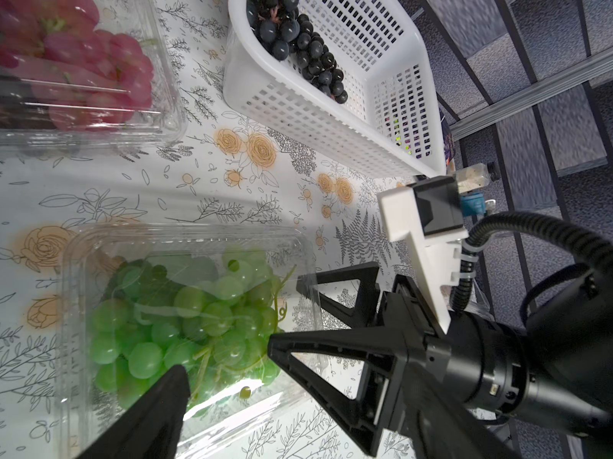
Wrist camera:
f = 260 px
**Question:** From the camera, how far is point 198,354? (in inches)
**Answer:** Around 6.1 in

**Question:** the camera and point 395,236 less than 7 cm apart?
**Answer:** No

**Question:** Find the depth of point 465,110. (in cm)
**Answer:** Around 77.2 cm

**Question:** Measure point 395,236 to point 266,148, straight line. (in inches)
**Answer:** Around 8.0 in

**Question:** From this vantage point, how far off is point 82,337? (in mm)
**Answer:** Around 166 mm

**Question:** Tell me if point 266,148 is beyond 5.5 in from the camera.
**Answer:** Yes

